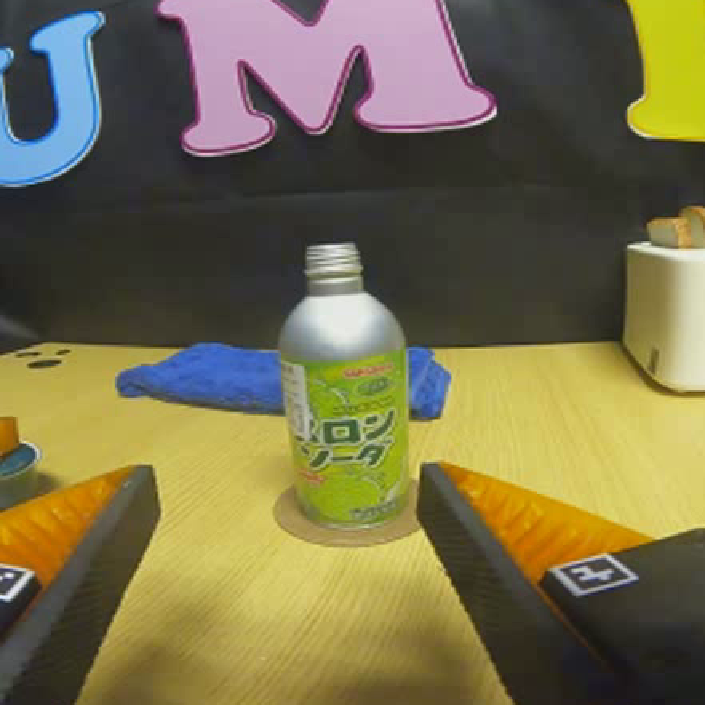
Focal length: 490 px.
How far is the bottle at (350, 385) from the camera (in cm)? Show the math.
Physical size ≈ 6.4 cm
Endpoints: (283, 388), (406, 383)
Size in pixels = sqrt((406 - 283)^2 + (388 - 383)^2) = 123 px
Depth = focal length * physical size / size in pixels = 490 * 6.4 / 123 = 25.5 cm
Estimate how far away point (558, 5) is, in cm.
35.5
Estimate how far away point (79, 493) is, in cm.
12.3
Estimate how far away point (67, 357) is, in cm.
69.4
